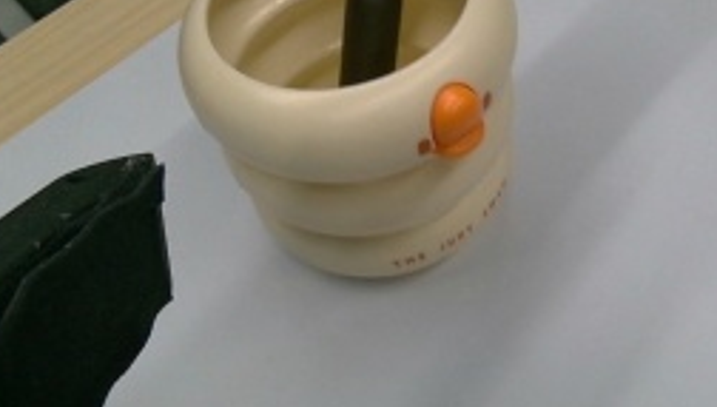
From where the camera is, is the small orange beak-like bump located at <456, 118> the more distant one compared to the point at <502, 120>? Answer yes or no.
no
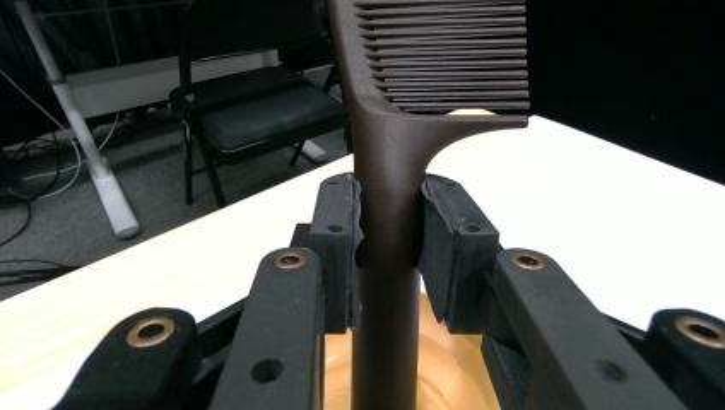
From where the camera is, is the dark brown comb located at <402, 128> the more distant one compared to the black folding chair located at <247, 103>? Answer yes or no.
no
